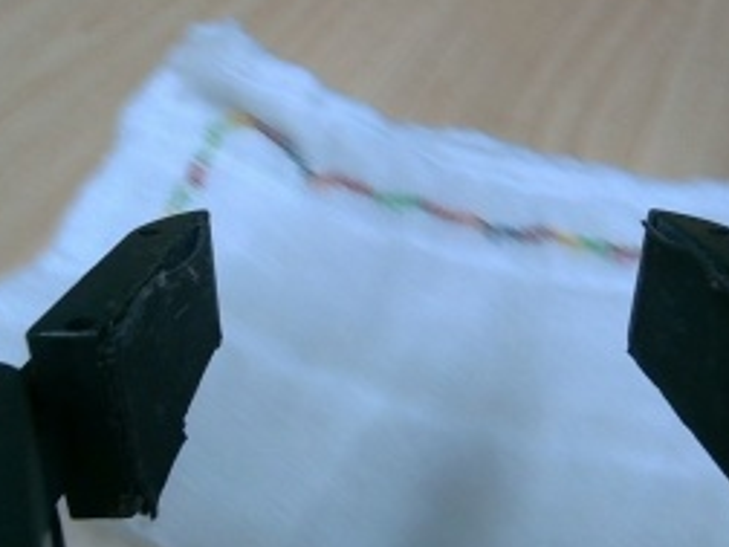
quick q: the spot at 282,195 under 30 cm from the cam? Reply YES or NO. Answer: YES
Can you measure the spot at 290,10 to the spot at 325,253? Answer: I'd say 11.0 cm.
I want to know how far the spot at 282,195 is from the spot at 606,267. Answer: 9.9 cm or so.
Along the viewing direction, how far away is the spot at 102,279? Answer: Approximately 8.2 cm.
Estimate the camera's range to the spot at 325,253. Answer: It's about 18.4 cm away.
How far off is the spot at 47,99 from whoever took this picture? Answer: Maybe 21.8 cm.
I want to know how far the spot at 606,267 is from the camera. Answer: Its depth is about 17.7 cm.
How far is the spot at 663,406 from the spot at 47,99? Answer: ~21.5 cm
